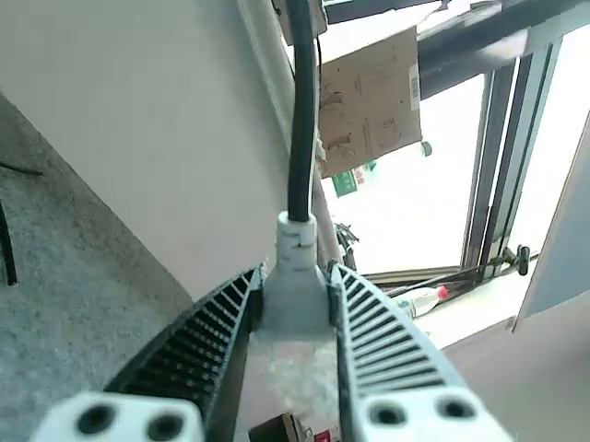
[INFO] viewer distance to the spot at pixel (188,354): 0.093 metres.
[INFO] Euclidean distance the spot at pixel (188,354) to the white plug near (292,284): 0.044 metres.
[INFO] camera proximity the white plug near (292,284) vs the spot at pixel (281,198): The white plug near (292,284).
